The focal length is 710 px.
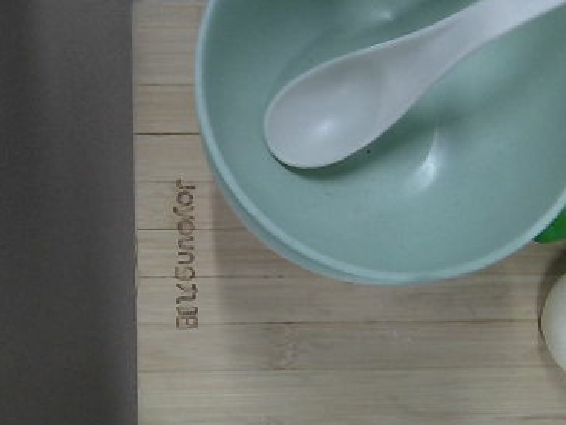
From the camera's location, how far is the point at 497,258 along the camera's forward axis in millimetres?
226

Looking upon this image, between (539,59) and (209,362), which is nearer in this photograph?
(539,59)

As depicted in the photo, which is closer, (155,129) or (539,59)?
(539,59)

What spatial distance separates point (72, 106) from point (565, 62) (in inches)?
8.68

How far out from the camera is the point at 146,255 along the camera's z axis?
330 millimetres

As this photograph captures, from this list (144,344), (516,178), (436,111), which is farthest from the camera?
(144,344)

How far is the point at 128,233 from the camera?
13.61 inches

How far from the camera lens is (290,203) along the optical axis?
0.27 meters

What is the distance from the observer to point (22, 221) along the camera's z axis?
34.2 centimetres

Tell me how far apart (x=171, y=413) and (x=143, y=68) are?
0.16m

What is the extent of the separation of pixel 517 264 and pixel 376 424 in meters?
0.10

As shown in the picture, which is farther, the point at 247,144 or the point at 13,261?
the point at 13,261

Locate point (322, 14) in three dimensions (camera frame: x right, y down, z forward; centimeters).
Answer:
(1.5, -7.7, 28.0)

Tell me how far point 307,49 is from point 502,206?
0.10 m

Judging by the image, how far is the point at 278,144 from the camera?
0.27 meters

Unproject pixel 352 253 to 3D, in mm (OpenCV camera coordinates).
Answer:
(24, 14, 246)

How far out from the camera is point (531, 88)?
0.27m

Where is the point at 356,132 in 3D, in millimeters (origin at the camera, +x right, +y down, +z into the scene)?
(28, -30, 271)

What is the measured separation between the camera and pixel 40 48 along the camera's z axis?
345 millimetres

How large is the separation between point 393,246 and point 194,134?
12.2 centimetres

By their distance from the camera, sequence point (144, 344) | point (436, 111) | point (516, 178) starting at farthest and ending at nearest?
point (144, 344) → point (436, 111) → point (516, 178)

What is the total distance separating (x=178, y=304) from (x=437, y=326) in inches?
4.89

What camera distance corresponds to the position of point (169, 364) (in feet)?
1.08
